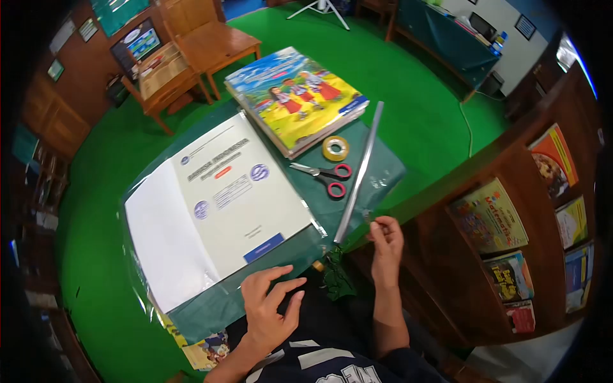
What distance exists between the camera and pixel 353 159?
371 millimetres

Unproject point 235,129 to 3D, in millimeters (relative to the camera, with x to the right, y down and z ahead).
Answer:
(-158, -138, 385)

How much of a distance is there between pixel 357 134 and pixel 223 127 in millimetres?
294

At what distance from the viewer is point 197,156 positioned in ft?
1.196

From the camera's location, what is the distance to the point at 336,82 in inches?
15.24

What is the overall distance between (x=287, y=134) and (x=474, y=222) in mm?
535

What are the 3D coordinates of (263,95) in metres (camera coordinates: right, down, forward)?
(-0.100, -0.216, 0.382)

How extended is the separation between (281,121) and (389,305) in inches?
15.99

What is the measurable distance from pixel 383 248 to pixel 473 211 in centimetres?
32.2

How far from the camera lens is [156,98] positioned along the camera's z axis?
0.853 m

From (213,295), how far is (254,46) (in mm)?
1456

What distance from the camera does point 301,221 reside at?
1.104 ft

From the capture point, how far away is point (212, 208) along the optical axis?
0.333 metres

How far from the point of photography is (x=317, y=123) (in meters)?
0.355

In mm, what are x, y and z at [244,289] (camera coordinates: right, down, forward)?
(-99, 146, 262)

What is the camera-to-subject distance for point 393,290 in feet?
0.979

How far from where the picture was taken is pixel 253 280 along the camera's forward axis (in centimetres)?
25.8
